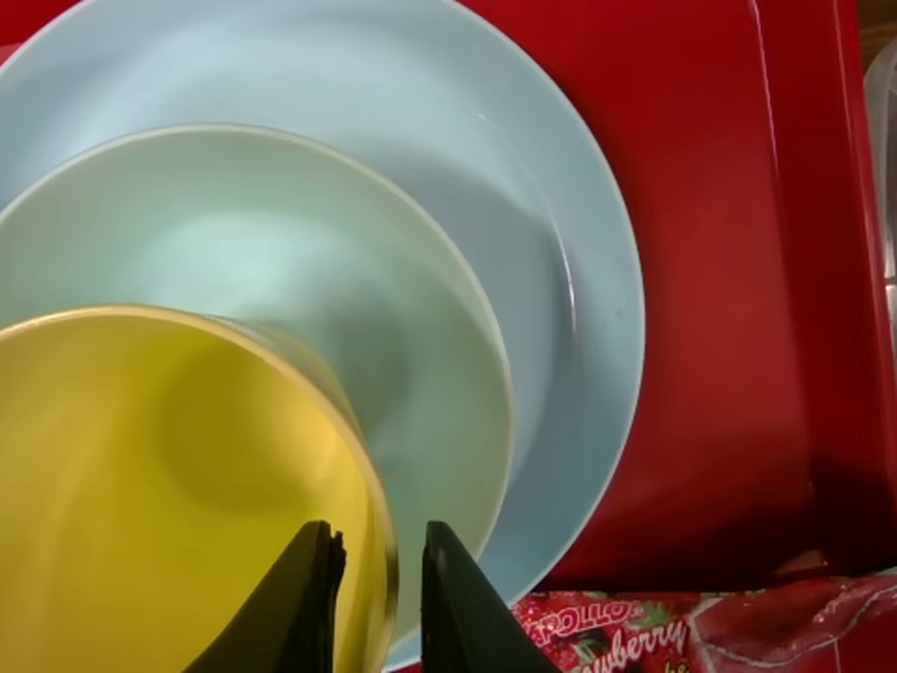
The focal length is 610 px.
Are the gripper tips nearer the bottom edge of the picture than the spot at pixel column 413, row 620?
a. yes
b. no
b. no
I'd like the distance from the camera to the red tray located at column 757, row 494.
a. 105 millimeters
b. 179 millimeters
b. 179 millimeters
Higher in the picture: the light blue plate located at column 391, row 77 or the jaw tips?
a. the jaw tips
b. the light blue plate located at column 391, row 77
b. the light blue plate located at column 391, row 77
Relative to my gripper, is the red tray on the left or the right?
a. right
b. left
a. right
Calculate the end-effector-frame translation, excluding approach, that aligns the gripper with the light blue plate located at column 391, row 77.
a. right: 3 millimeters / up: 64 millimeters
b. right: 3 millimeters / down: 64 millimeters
a. right: 3 millimeters / up: 64 millimeters
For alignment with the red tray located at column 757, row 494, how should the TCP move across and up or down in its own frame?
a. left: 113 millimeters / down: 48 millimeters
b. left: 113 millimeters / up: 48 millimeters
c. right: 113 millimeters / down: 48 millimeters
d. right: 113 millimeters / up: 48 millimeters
c. right: 113 millimeters / down: 48 millimeters
